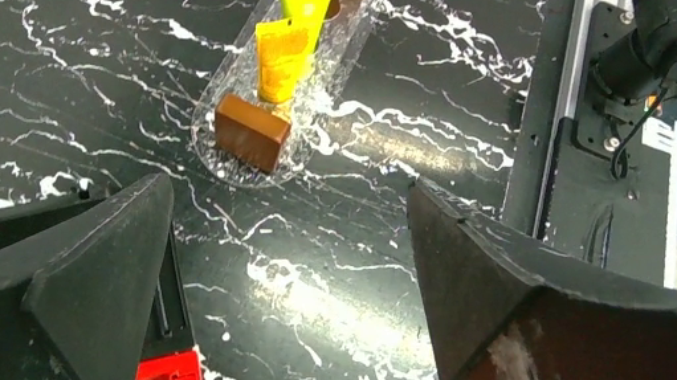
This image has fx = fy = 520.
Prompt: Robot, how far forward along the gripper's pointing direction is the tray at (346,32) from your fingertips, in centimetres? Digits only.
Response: 27.5

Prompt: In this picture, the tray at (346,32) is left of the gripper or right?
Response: right

